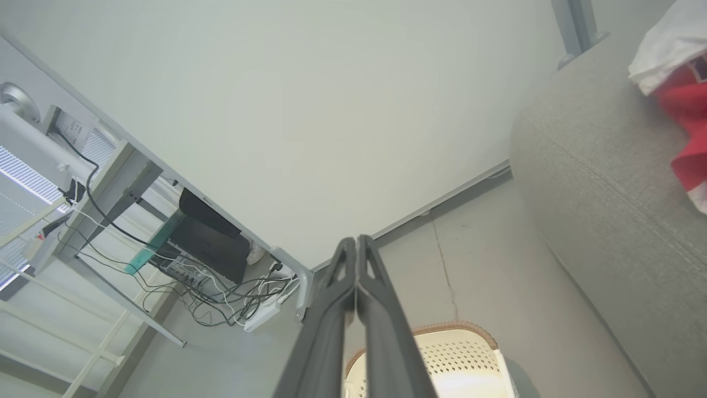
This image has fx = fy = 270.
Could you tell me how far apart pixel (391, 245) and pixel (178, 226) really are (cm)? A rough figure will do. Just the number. 115
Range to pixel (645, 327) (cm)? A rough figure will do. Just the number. 22
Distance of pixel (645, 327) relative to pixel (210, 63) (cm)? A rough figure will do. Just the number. 80
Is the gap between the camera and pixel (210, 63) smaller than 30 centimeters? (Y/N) N.
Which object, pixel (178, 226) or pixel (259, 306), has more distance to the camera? pixel (178, 226)
